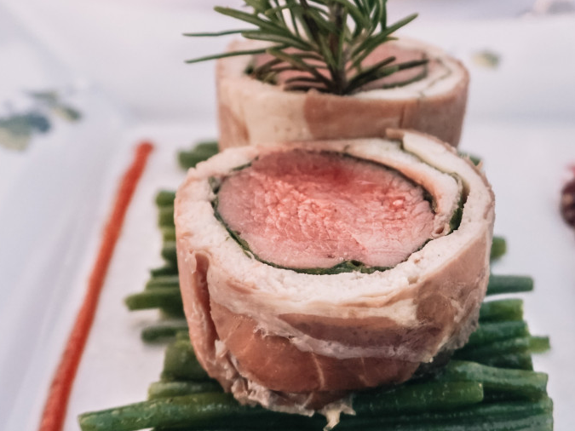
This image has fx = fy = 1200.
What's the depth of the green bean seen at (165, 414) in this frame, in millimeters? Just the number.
258
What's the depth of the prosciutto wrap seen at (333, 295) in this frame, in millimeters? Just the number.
253
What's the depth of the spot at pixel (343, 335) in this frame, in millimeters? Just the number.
251
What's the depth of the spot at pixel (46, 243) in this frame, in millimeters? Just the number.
312
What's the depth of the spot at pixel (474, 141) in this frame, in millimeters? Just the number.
358
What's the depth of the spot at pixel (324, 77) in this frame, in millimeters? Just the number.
304
